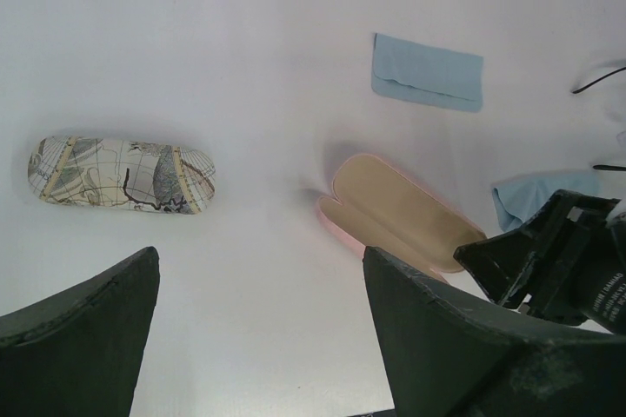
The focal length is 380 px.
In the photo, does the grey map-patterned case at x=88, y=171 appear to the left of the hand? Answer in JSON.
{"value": true}

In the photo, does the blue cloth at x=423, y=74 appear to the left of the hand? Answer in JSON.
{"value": false}

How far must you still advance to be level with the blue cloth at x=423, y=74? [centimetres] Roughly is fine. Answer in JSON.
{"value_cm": 31}

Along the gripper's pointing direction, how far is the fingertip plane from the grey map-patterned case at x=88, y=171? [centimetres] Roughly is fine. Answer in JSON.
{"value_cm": 14}

